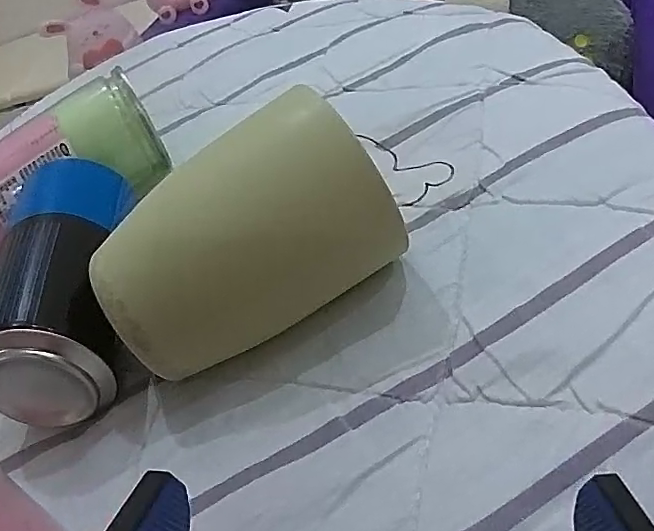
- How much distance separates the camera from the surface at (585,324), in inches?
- The camera is 8.0 inches from the surface at (585,324).
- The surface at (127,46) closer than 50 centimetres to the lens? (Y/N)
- N
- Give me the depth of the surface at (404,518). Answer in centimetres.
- About 17.4 centimetres from the camera.
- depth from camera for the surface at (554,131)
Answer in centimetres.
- Roughly 27.8 centimetres from the viewpoint.
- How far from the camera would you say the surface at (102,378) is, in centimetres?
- Estimated at 22.4 centimetres.
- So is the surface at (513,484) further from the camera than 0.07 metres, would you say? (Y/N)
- Y
